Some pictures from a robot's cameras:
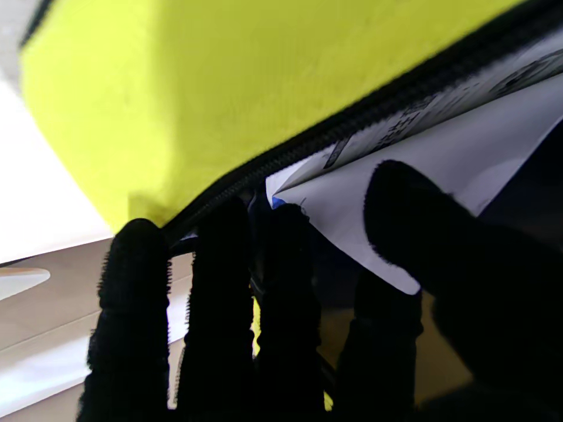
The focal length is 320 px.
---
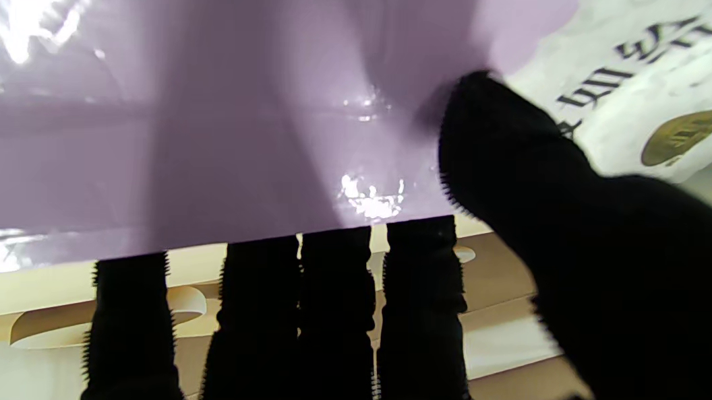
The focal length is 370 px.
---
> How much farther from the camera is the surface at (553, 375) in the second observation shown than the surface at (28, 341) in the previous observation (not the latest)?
7.6 cm
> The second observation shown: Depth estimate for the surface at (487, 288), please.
53.0 cm
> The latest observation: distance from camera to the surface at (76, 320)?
42.0 cm
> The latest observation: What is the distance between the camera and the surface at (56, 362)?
43.9 cm
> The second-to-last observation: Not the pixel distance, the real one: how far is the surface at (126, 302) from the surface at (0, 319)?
49.1 cm
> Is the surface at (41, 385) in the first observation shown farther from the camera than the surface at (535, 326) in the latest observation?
No
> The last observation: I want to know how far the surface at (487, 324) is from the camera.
51.0 cm
